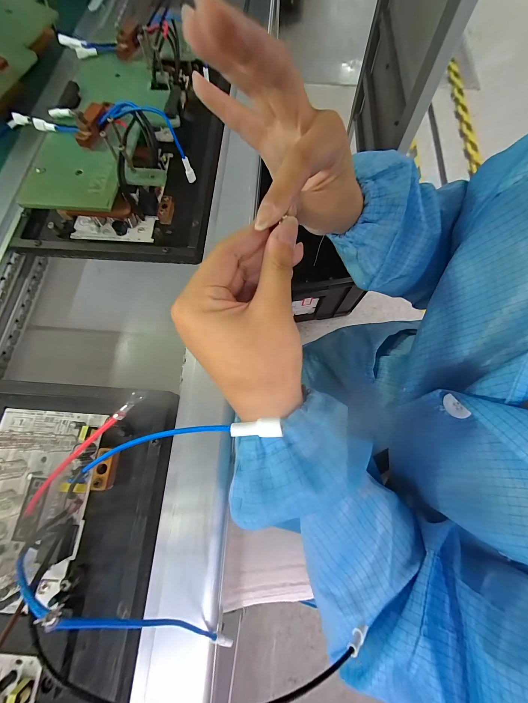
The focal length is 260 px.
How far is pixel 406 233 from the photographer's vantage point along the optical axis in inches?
9.68

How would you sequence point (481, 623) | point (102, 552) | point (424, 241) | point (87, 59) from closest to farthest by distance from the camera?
1. point (481, 623)
2. point (102, 552)
3. point (424, 241)
4. point (87, 59)

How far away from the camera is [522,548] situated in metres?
0.146

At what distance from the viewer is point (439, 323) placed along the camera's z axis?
0.227 meters

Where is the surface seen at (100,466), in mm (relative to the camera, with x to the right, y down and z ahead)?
(-129, 91, 205)

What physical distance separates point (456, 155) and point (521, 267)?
1.924 m

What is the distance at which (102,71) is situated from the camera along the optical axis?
0.303m

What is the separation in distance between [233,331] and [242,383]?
28 mm

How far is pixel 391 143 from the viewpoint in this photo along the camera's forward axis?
72.3 centimetres

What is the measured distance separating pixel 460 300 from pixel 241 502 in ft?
0.726

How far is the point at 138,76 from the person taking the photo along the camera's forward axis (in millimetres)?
301

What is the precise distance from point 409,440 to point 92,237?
38.1 centimetres

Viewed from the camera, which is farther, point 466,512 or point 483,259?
point 483,259

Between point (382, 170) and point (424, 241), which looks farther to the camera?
point (424, 241)

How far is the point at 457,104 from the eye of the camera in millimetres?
1617

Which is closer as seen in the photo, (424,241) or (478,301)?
(478,301)

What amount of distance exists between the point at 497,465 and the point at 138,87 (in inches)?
19.72

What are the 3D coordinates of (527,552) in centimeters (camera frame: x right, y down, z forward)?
(14.6, 11.2, 14.4)

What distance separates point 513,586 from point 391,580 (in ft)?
0.261

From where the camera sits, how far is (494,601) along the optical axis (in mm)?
162

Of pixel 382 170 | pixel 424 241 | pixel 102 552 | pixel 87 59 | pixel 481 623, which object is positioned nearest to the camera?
pixel 481 623

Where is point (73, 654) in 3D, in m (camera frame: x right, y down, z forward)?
(-0.127, 0.203, 0.173)

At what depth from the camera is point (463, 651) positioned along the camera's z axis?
0.546ft
